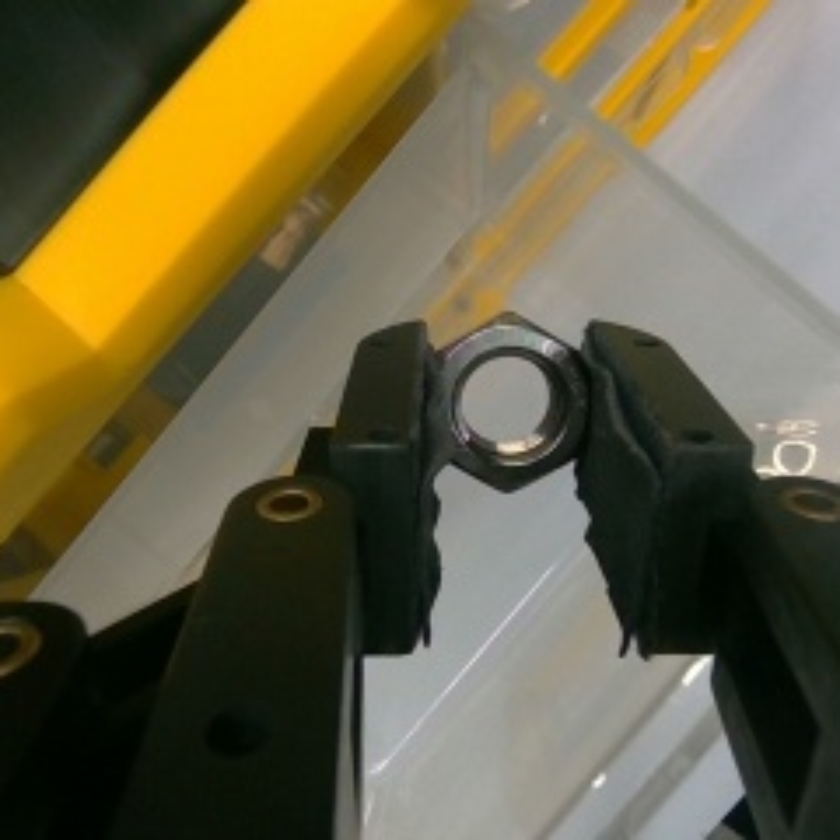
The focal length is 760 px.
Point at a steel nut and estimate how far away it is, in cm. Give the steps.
Pixel: (551, 449)
Edge pixels: (473, 334), (552, 471)
Span in pixels = sqrt((552 - 473)^2 + (471 - 334)^2) = 158 px
True span ≈ 2.4 cm
Depth = focal length * true span / span in pixels = 760 * 2.4 / 158 = 11.5 cm
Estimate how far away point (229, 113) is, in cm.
8.3
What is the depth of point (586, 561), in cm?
38.4
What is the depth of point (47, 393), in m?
0.08
